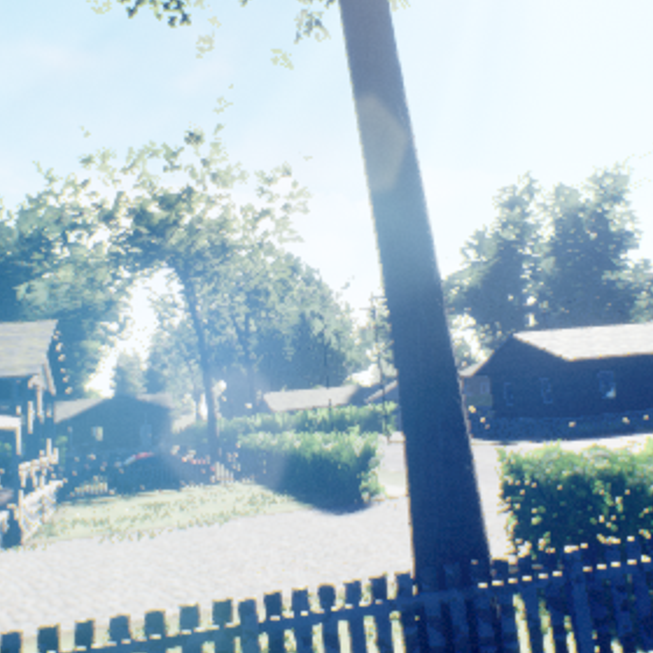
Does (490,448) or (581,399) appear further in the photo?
(581,399)

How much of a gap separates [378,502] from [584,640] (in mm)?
15565

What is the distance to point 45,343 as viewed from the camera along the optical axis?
2289 centimetres

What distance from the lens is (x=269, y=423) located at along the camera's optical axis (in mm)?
73588

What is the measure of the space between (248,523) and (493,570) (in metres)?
13.9

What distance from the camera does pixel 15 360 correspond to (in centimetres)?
2125

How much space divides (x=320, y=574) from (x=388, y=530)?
14.0 ft

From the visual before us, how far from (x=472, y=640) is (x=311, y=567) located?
23.7ft

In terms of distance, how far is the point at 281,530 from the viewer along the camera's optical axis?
18.7 meters

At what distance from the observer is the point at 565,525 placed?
36.2 feet

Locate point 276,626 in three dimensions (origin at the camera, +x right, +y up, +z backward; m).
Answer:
(-0.43, -2.47, -6.41)

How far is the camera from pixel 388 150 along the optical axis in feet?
25.0

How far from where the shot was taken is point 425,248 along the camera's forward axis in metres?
7.60

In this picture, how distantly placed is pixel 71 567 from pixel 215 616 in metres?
11.2

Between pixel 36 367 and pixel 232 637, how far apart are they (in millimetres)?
16137

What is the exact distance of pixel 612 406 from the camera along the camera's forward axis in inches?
1815

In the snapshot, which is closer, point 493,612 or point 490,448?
point 493,612

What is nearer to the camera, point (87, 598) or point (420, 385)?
point (420, 385)

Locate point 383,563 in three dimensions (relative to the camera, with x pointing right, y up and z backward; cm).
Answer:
(99, -419, -1375)

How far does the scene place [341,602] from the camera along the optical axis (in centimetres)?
1123

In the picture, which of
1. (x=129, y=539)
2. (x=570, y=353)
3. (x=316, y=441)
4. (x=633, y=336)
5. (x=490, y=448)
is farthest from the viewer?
(x=633, y=336)

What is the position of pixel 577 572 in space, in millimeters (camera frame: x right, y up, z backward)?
(2271, -2218, -7082)

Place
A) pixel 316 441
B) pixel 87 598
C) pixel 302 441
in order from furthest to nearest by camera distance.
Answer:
pixel 302 441
pixel 316 441
pixel 87 598
